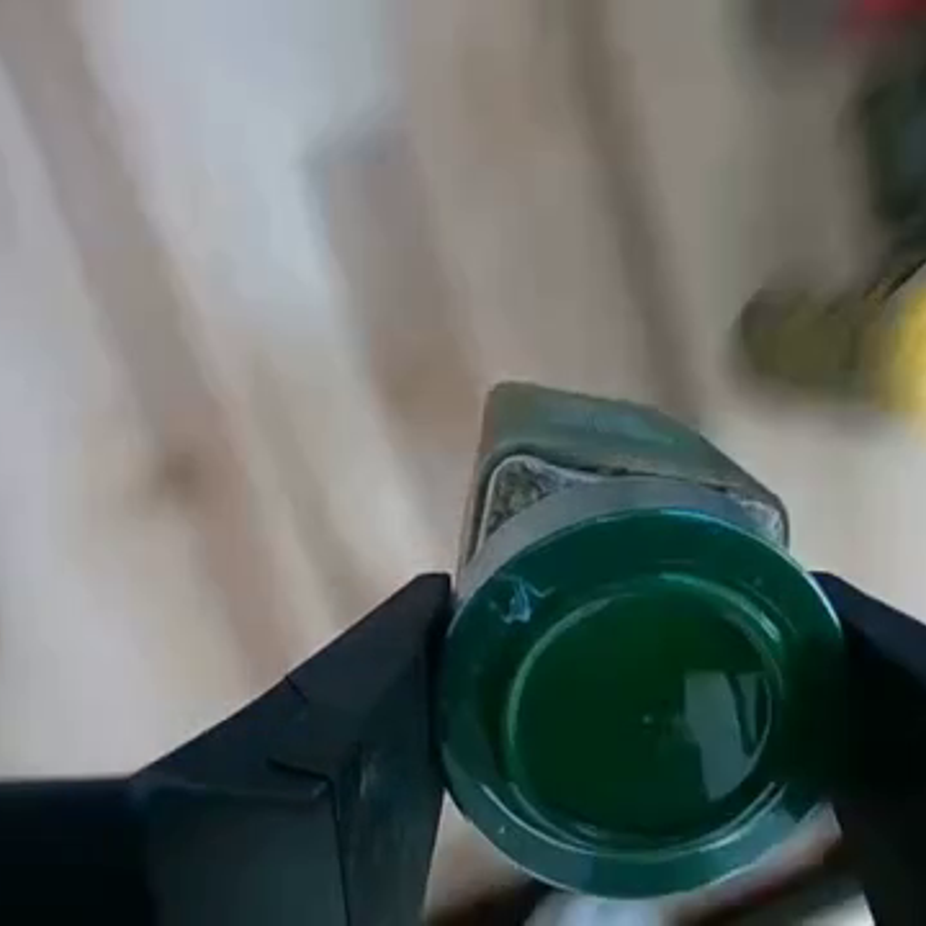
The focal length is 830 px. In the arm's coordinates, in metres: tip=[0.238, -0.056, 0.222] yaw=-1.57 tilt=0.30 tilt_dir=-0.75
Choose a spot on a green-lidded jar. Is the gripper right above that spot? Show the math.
Green-lidded jar: pixel (641, 690)
Where the gripper would land: (629, 610)
Gap right in the picture ≈ -0.005 m
Gap up in the picture ≈ -0.001 m
Picture right, in the arm's axes = (cos(yaw), sin(yaw)) = (cos(-1.57), sin(-1.57)) = (0.001, -1.000)
Picture up, in the arm's axes = (-sin(yaw), cos(yaw)) = (1.000, 0.001)
Move = gap right × picture right + gap up × picture up = -0.005 × (0.001, -1.000) + (-0.001) × (1.000, 0.001) = (-0.001, 0.005) m
New position = tip + move = (0.238, -0.056) + (-0.001, 0.005) = (0.237, -0.051) m
Length of the move = √((-0.001)² + 0.005²) = 0.005 m
Lined up (within 0.02 m)? 0.005 < 0.02, so yes
